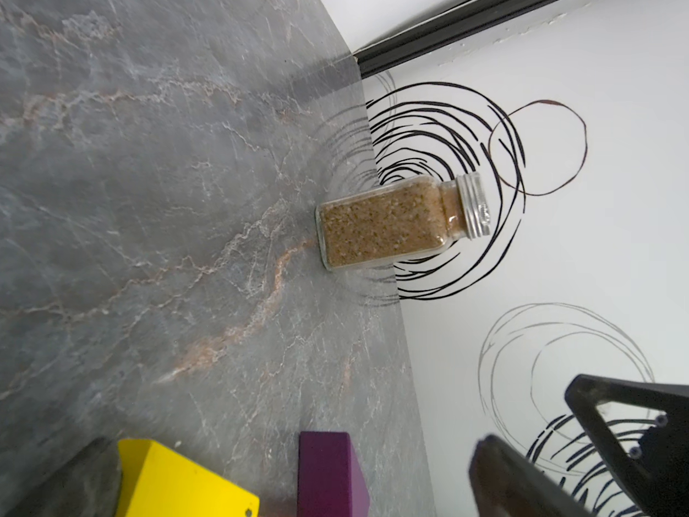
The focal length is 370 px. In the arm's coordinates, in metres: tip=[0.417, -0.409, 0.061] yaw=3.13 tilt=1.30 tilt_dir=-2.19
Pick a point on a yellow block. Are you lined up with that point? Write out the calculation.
Yellow block: at (179, 504)
Going straight down, the gripper lands at: (179, 449)
Error right in the image ~ 0.002 m
Error up in the image ~ -0.013 m
Image right, in the arm's axes = (cos(yaw), sin(yaw)) = (cos(3.13), sin(3.13)) = (-1.000, 0.012)
Image up, in the arm's axes = (-sin(yaw), cos(yaw)) = (-0.012, -1.000)
Move = error right * image right + error up * image up = 0.002 * (-1.000, 0.012) + (-0.013) * (-0.012, -1.000) = (-0.002, 0.013) m
New position = tip + move = (0.417, -0.409) + (-0.002, 0.013) = (0.415, -0.396) m
Length of the move = sqrt((-0.002)**2 + 0.013**2) = 0.013 m
Lined up (within 0.02 m)? 0.013 < 0.02, so yes
